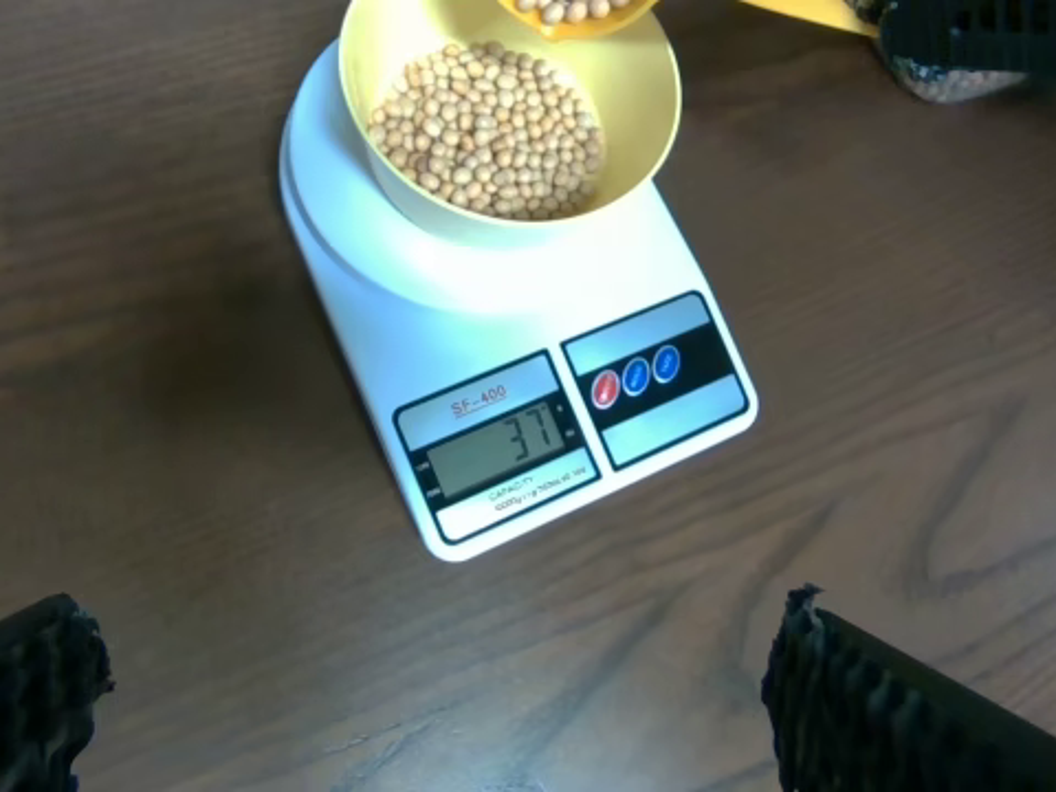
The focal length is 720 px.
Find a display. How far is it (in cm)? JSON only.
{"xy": [515, 438], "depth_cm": 27.7}
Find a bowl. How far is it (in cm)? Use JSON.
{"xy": [623, 69], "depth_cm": 27.1}
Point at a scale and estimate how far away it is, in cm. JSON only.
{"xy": [546, 361], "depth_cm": 28.2}
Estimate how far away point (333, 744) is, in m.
0.257
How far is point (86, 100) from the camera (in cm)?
30.9
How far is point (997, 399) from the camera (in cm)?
33.0
